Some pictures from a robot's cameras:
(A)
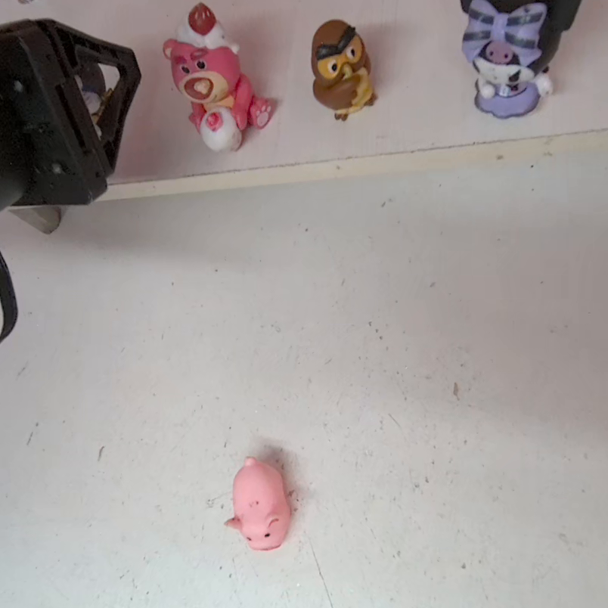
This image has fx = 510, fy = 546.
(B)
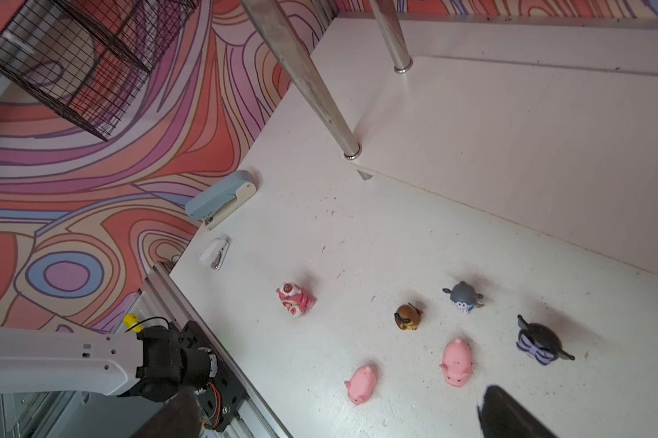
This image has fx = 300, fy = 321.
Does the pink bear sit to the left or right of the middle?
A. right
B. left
A.
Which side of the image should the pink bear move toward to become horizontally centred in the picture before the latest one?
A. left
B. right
B.
